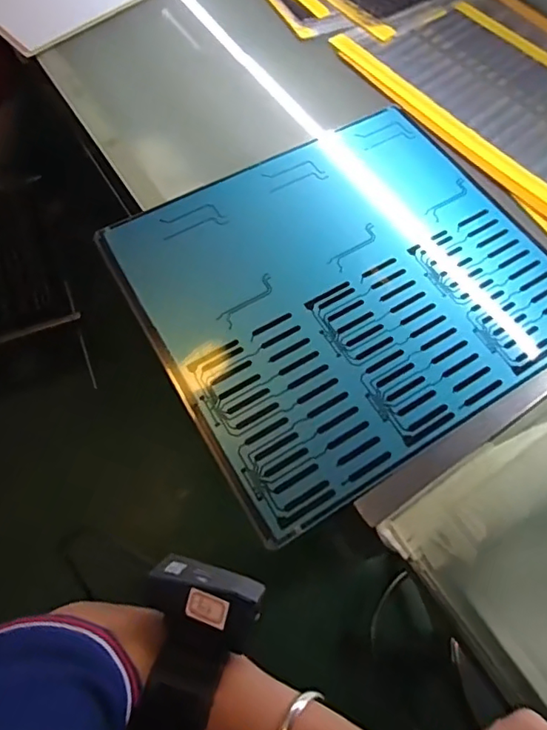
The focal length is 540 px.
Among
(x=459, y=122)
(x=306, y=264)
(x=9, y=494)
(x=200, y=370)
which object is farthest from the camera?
(x=9, y=494)

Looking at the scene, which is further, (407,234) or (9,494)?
(9,494)

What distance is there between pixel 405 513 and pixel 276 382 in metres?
0.188

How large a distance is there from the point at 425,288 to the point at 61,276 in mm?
929

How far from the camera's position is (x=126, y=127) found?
2.534 feet

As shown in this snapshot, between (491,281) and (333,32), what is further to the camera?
(333,32)

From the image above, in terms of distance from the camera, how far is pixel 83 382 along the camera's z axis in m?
1.382

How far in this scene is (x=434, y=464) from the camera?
0.606m

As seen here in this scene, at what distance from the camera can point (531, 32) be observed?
92.6 centimetres

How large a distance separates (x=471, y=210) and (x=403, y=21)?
1.370 feet

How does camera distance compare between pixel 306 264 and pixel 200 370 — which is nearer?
pixel 200 370

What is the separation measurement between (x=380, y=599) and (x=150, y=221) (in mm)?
923

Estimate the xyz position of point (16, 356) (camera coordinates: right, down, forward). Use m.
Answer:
(-0.626, -0.025, 1.302)

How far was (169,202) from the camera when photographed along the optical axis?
71.3 cm

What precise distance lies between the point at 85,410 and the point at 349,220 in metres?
0.953

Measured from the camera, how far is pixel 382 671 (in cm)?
118.0

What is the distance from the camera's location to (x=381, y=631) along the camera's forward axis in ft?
3.923

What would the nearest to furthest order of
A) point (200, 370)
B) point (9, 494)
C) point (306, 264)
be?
1. point (200, 370)
2. point (306, 264)
3. point (9, 494)

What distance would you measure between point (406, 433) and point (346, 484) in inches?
3.44

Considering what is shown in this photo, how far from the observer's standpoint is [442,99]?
2.753 feet

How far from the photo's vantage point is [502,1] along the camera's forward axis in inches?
37.07

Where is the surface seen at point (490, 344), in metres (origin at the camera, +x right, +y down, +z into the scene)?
(0.256, -0.027, 0.662)

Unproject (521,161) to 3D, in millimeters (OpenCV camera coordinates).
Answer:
(368, -304, 795)
